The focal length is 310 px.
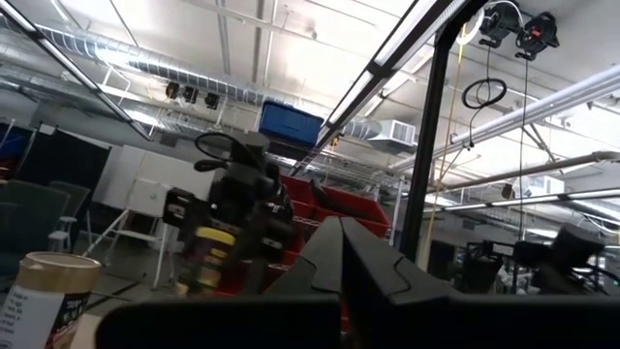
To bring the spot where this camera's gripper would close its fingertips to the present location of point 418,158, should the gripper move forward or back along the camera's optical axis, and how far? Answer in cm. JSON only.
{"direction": "forward", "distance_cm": 74.7}

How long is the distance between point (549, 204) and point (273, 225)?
5414 mm

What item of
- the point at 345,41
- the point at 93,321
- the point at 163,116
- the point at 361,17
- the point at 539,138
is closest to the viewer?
the point at 93,321

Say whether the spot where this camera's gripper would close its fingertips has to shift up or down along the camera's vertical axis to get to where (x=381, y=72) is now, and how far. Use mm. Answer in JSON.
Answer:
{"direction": "up", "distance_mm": 753}

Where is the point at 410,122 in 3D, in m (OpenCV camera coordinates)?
(1.259, -0.701, 4.026)

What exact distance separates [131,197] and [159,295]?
167.5 cm

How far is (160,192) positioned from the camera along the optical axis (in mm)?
4902

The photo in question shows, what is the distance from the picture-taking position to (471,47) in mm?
2572

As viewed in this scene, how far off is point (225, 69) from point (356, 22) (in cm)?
179.7

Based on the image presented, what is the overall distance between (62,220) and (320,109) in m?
2.915

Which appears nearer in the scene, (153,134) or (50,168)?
(50,168)

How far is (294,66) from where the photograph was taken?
349.1cm

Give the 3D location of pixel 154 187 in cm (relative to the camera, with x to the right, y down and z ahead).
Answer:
(-247.3, 16.2, 489.5)

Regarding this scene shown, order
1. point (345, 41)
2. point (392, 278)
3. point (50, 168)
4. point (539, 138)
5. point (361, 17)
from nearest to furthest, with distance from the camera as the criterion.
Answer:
point (392, 278), point (361, 17), point (345, 41), point (539, 138), point (50, 168)

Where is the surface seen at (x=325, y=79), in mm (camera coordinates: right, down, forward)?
(145, -1106, 3568)

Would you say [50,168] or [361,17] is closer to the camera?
[361,17]

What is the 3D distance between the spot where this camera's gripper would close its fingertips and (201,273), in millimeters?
323

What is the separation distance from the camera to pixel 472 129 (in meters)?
3.132

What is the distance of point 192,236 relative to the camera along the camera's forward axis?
408 millimetres

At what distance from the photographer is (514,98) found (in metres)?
2.941

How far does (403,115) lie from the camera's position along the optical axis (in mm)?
3945

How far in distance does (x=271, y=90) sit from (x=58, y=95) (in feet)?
11.051

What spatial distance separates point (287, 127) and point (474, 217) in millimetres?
4241

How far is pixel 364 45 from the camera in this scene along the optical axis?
2.959 metres

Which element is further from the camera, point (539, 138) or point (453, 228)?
point (453, 228)

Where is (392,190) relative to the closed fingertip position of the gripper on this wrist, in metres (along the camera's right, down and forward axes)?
(1.224, 0.184, 4.700)

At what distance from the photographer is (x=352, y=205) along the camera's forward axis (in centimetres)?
225.0
